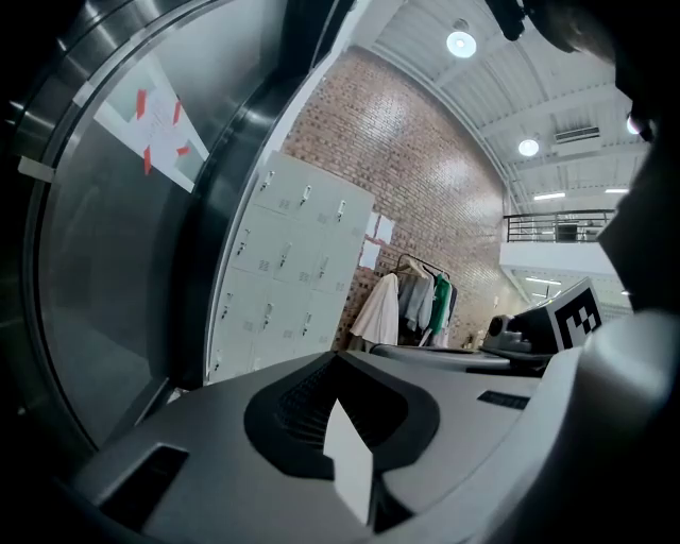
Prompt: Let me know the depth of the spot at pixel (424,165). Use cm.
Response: 206.4 centimetres

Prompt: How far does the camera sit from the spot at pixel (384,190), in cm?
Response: 180.0 centimetres

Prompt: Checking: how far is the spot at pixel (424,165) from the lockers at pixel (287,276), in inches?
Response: 101.7 inches

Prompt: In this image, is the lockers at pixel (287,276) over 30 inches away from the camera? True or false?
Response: true

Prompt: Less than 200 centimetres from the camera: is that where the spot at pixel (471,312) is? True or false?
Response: false

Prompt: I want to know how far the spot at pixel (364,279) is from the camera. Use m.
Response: 1.794 metres

